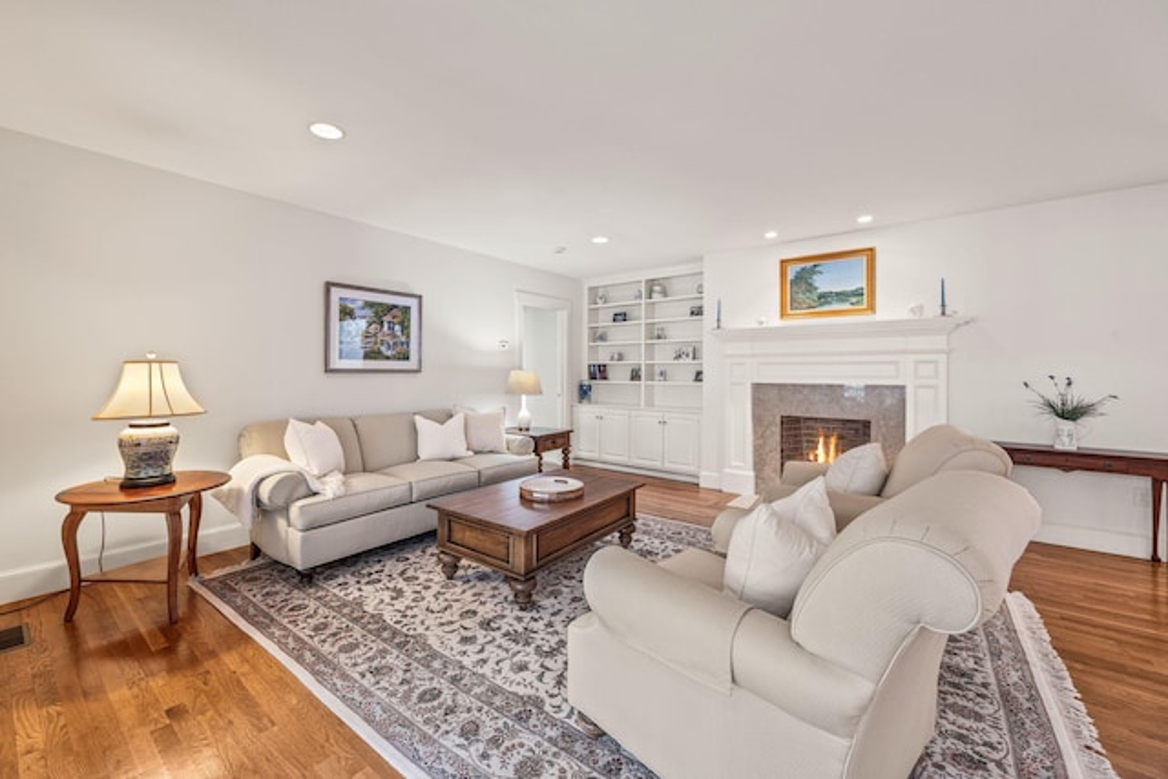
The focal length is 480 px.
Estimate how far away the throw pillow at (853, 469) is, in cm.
248.4
